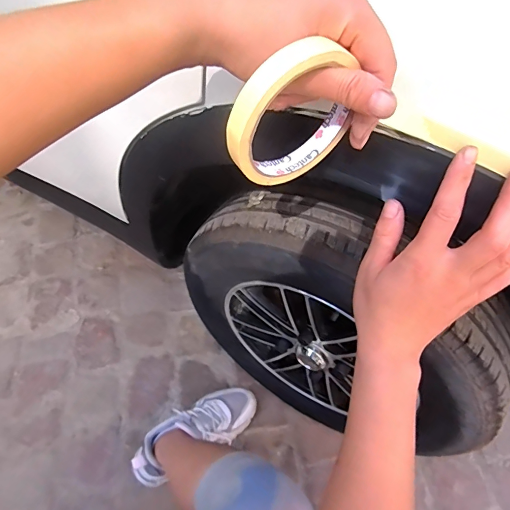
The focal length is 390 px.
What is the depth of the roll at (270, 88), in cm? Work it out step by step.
Edges: (236, 166), (350, 52)
Physical size: about 10.0 cm
Apparent size = sqrt((350 - 236)^2 + (166 - 52)^2) = 161 px
Distance = focal length * physical size / apparent size = 390 * 10.0 / 161 = 24.2 cm
